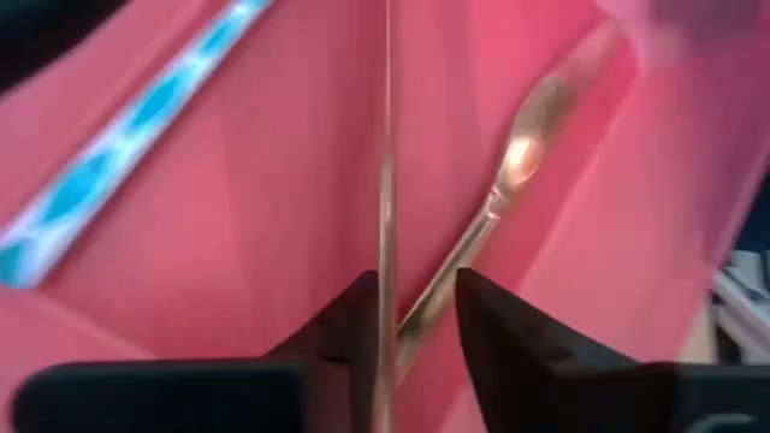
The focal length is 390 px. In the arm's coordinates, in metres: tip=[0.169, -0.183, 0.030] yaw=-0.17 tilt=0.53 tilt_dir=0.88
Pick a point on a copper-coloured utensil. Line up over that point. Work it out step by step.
Copper-coloured utensil: pixel (385, 168)
Going straight down, the gripper lands at: (384, 281)
Error right in the image ≈ 0.002 m
Error up in the image ≈ 0.044 m
Image right, in the arm's axes = (cos(yaw), sin(yaw)) = (cos(-0.17), sin(-0.17)) = (0.986, -0.169)
Image up, in the arm's axes = (-sin(yaw), cos(yaw)) = (0.169, 0.986)
Move = error right · image right + error up · image up = 0.002 · (0.986, -0.169) + 0.044 · (0.169, 0.986) = (0.009, 0.043) m
New position = tip + move = (0.169, -0.183) + (0.009, 0.043) = (0.178, -0.140) m
Length of the move = √(0.009² + 0.043²) = 0.044 m
Lined up before the move (within 0.02 m)? 0.044 ≥ 0.02, so no
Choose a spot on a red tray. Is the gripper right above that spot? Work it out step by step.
Red tray: pixel (277, 217)
Going straight down, the gripper lands at: (384, 281)
Error right in the image ≈ -0.040 m
Error up in the image ≈ 0.024 m
Image right, in the arm's axes = (cos(yaw), sin(yaw)) = (cos(-0.17), sin(-0.17)) = (0.986, -0.169)
Image up, in the arm's axes = (-sin(yaw), cos(yaw)) = (0.169, 0.986)
Move = error right · image right + error up · image up = -0.040 · (0.986, -0.169) + 0.024 · (0.169, 0.986) = (-0.035, 0.030) m
New position = tip + move = (0.169, -0.183) + (-0.035, 0.030) = (0.134, -0.153) m
Length of the move = √((-0.035)² + 0.030²) = 0.046 m
Lined up (within 0.02 m)? 0.046 ≥ 0.02, so no
